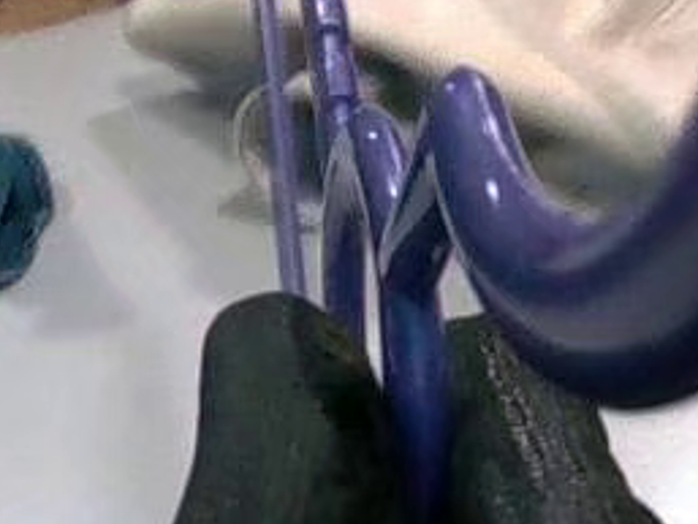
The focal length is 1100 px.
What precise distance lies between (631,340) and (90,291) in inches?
15.32

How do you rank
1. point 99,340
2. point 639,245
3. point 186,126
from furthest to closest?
1. point 186,126
2. point 99,340
3. point 639,245

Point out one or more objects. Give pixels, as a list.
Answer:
- hanger (370, 204)

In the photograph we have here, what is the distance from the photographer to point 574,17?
490mm

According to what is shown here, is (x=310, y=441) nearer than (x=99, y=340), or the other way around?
(x=310, y=441)

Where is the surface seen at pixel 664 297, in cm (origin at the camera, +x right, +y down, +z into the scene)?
(1.7, 0.2, 6.1)

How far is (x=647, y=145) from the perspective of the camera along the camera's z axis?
37.1 centimetres

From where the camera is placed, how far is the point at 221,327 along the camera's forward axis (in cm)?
8.6

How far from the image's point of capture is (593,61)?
0.415 m

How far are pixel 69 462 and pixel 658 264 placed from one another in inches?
11.64

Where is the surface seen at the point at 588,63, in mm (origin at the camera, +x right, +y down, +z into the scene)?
(87, -72, 409)

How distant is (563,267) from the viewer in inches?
2.54

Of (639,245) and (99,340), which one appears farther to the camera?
(99,340)

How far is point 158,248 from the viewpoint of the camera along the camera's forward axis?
18.12 inches

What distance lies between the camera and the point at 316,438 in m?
0.071

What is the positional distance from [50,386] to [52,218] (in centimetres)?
14.5

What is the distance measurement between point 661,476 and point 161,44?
395 mm

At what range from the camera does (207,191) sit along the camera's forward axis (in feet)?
1.660
